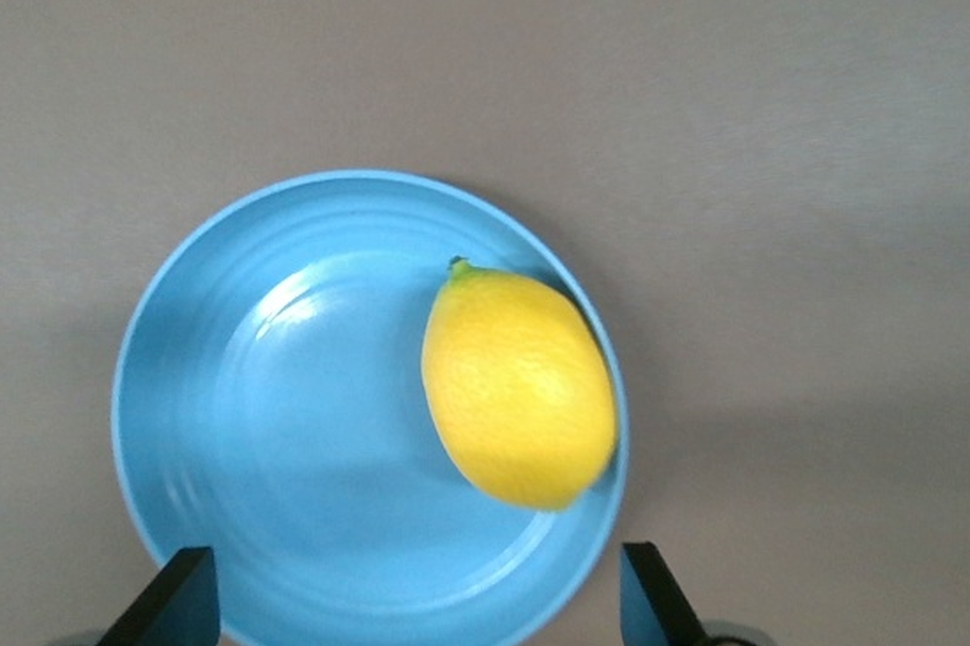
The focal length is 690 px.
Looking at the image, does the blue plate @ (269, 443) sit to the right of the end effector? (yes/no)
no
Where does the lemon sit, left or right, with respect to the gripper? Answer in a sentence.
I'm going with right.
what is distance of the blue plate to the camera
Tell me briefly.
26.7 centimeters, roughly.
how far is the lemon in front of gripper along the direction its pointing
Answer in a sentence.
The lemon is 4.5 centimeters ahead.
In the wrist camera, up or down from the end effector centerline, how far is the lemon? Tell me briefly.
2.9 centimeters up relative to the gripper axis.
